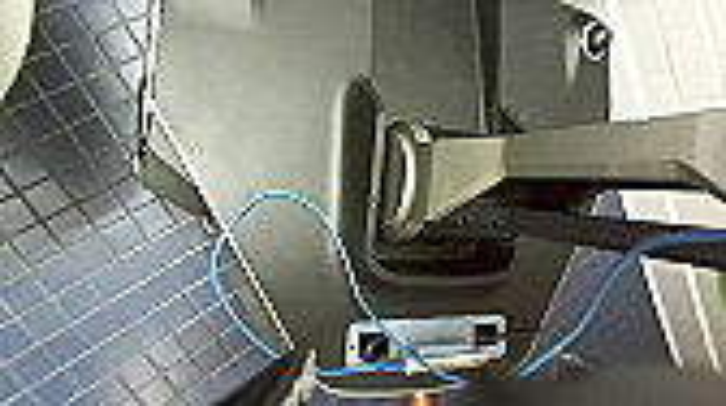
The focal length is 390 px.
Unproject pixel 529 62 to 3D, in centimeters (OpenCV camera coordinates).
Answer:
(24.5, -21.6, 55.1)

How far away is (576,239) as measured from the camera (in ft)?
0.815

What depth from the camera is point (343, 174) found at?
43.8 centimetres

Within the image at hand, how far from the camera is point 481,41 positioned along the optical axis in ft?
1.852

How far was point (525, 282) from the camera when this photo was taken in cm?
53.9

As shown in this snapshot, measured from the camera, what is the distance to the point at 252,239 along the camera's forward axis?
1.307 ft

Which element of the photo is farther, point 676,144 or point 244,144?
point 244,144

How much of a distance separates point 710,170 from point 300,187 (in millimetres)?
331

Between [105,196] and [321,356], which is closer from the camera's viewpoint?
[321,356]

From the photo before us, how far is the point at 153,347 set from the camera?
0.654 meters

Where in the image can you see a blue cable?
[278,196]

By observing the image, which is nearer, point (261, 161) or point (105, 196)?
point (261, 161)

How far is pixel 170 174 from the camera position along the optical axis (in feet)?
1.375

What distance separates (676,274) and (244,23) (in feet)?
3.938

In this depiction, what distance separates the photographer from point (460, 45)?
555 mm

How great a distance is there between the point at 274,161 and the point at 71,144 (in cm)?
40.3

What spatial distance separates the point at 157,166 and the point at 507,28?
489 mm

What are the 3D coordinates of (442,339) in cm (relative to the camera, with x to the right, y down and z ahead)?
(10.4, 15.3, 47.3)
